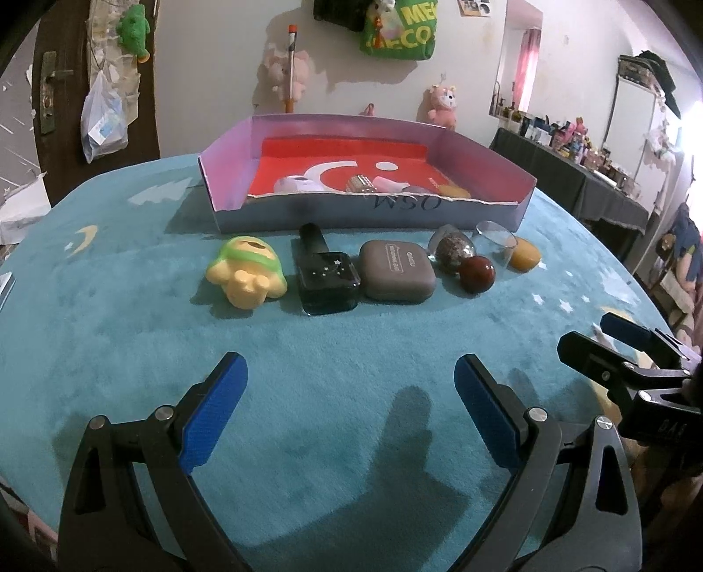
I need to know which of point x=164, y=442 and point x=378, y=292 is farther from the camera.
1) point x=164, y=442
2) point x=378, y=292
Answer: 2
Out of point x=567, y=166 and point x=258, y=497, which one is the farther away?
1) point x=258, y=497
2) point x=567, y=166
Answer: 2
I want to know how far point x=567, y=166 is from point x=145, y=371.
1) 2.021 m
2) 1.386 m
Answer: 2
For this image, determine the depth of point x=300, y=457.
1) 0.096 m
2) 0.187 m
Answer: 1
If you stretched a string from point x=516, y=88 straight to point x=164, y=442, how long would it be?
1) 1.840 m
2) 0.899 m
Answer: 1
Compute the depth of point x=145, y=371 in camera coordinates.
1) 0.079 m
2) 0.112 m
Answer: 2
Report the point-to-point distance between point x=300, y=457 and point x=378, y=292.
1) 0.170 m
2) 0.103 m
3) 0.281 m
Answer: 2
